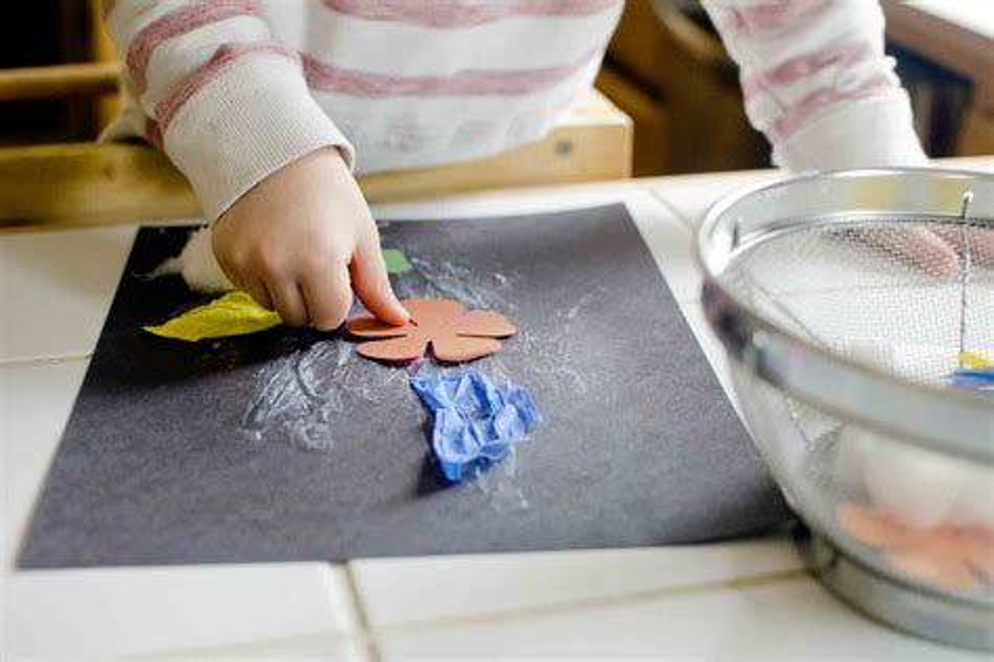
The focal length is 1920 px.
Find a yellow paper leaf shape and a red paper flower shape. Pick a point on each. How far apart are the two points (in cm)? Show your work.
Yellow paper leaf shape: pixel (219, 319), depth ~ 75.6 cm
Red paper flower shape: pixel (433, 334), depth ~ 74.3 cm
Gap in the image plane ~ 8.5 cm
Depth gap = 75.6 - 74.3 = 1.3 cm
Distance = sqrt(gap in the image plane**2 + depth gap**2) = sqrt(8.5**2 + 1.3**2) = 8.6 cm
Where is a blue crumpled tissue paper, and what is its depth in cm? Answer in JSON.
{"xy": [472, 420], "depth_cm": 67.4}
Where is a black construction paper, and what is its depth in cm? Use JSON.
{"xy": [361, 420], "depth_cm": 67.8}
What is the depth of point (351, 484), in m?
0.639
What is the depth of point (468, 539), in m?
0.615
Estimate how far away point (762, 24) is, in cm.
93.3
